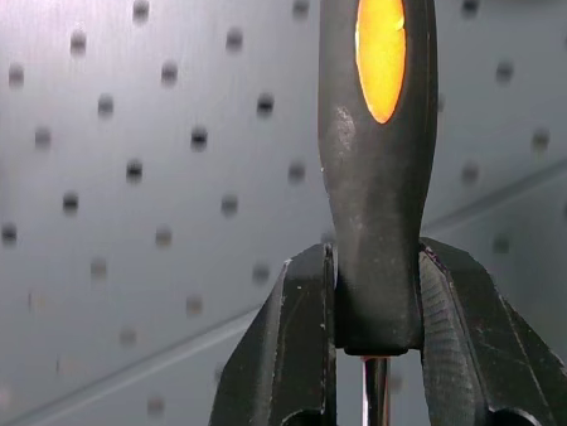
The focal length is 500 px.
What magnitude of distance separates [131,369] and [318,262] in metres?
0.138

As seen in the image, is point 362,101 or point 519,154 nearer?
point 362,101

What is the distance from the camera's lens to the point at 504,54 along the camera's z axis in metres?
0.177

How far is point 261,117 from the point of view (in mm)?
194

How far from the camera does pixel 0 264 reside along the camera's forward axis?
209mm

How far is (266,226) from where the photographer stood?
0.191 m

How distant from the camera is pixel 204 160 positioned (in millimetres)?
197

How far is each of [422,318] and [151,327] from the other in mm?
136

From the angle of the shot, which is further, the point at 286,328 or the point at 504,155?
the point at 504,155

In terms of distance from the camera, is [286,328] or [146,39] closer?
[286,328]

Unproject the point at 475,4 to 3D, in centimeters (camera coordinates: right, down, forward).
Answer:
(7.1, -7.8, 17.9)

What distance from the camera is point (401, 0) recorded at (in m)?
0.089

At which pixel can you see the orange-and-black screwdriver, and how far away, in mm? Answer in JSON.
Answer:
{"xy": [378, 100], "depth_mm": 89}

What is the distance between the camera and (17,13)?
0.212m

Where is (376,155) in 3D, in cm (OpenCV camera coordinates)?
(1.7, -1.0, 8.9)

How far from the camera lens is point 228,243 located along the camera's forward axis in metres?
0.193

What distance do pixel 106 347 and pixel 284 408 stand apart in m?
0.158

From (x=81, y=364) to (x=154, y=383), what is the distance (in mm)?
31
